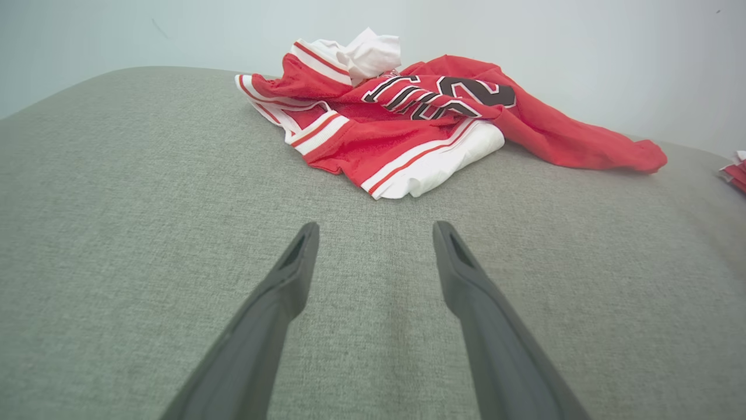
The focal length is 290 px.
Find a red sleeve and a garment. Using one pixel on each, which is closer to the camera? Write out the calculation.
Red sleeve: at (576, 144), depth ≈ 27.6 cm
Garment: at (394, 129), depth ≈ 24.4 cm
Depths: 24.4 < 27.6
Answer: garment
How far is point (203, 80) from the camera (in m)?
0.329
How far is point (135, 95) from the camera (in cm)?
28.7
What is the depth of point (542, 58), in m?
0.509
